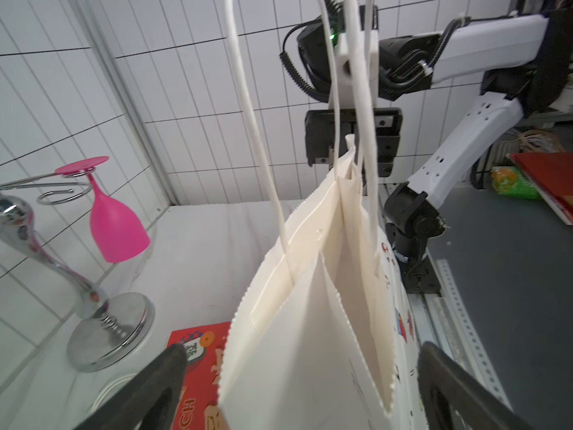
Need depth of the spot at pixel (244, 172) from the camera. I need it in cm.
80.8 cm
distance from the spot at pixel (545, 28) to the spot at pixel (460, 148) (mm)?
166 mm
